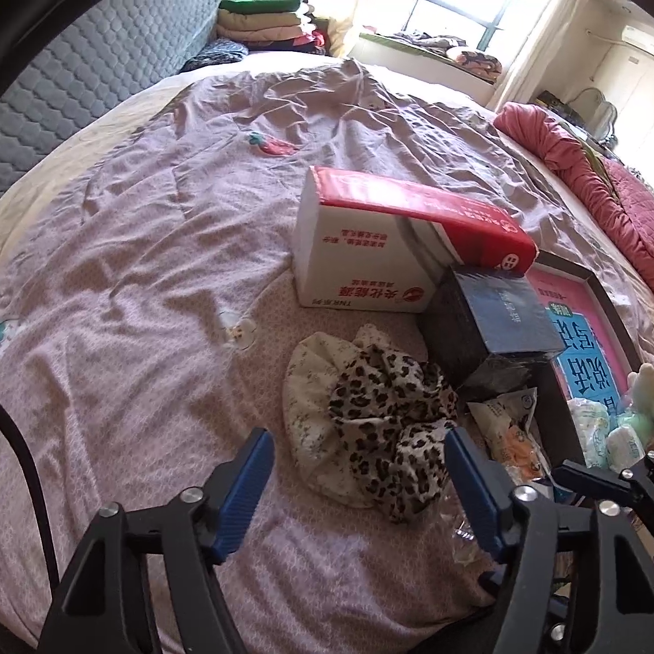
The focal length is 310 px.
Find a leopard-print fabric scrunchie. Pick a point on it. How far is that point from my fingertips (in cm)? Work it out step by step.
Where the fingertips would meet: at (361, 432), depth ~ 13.1 cm
Leopard-print fabric scrunchie: at (391, 407), depth ~ 15.9 cm
Ahead = object depth - fingertip depth = 15.9 - 13.1 = 2.8 cm
Right of the fingertips ~ 1.6 cm
Down from the fingertips ~ -0.6 cm
Total distance = sqrt(ahead**2 + right**2 + down**2) = sqrt(2.8**2 + 1.6**2 + (-0.6)**2) = 3.3 cm
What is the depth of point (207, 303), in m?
0.186
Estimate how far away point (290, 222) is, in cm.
25.5
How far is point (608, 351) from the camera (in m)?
0.308
